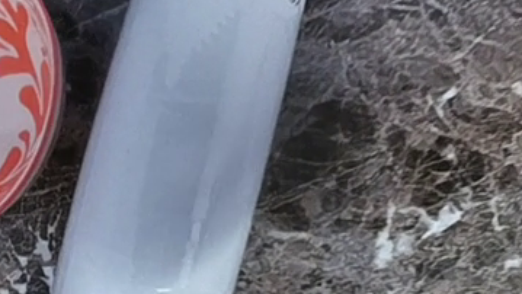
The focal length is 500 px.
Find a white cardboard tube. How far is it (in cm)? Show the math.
Location: (176, 156)
Endpoints: (90, 140), (259, 183)
Size in pixels = √((259 − 90)² + (183 − 140)²) = 174 px
Real size ≈ 5.7 cm
Depth = focal length × real size ÷ size in pixels = 500 × 5.7 ÷ 174 = 16.4 cm
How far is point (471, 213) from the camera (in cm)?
20.0
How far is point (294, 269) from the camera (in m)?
0.202
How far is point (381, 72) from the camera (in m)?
0.215
